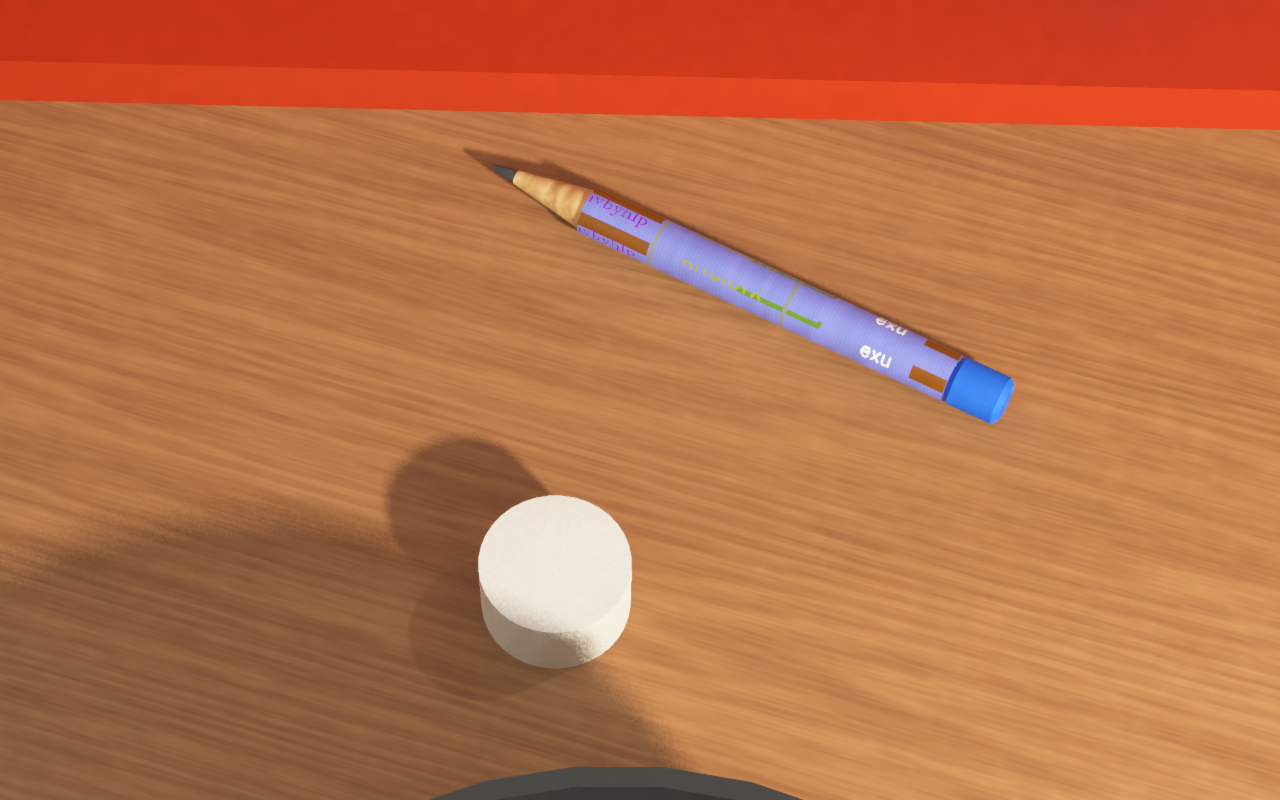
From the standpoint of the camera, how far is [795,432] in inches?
17.61

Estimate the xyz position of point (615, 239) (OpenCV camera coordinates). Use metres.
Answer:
(-0.004, -0.028, 0.460)

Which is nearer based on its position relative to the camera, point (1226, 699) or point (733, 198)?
point (1226, 699)

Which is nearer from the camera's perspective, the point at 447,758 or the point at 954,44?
the point at 447,758

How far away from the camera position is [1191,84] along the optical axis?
472mm

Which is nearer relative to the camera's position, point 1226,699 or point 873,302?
point 1226,699

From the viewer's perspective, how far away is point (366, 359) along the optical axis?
0.45 meters

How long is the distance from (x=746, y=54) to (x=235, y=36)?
0.307ft

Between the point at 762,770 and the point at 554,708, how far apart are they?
0.115ft

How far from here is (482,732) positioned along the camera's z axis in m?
0.42

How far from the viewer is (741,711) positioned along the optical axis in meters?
0.42

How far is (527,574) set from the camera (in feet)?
1.37

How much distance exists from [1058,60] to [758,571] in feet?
0.38

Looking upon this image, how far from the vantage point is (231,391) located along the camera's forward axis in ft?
1.48

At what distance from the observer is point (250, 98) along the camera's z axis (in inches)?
18.85

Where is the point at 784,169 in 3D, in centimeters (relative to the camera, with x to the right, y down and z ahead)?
(2.7, -4.2, 47.5)

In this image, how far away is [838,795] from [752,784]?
56 millimetres
